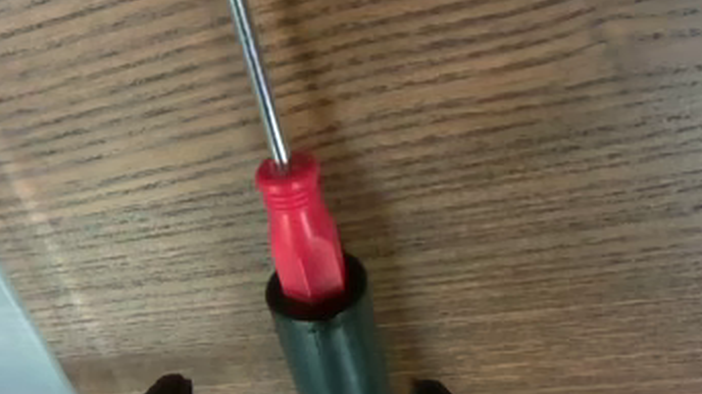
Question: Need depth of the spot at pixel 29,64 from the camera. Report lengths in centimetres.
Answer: 10.3

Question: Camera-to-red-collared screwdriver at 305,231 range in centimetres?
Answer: 10.4

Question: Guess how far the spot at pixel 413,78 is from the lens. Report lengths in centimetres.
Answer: 10.1

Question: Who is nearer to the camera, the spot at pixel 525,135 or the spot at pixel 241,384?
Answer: spot at pixel 525,135

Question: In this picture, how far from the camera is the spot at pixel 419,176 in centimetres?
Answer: 11.2

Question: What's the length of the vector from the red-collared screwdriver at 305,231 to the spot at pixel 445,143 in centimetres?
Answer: 2.7

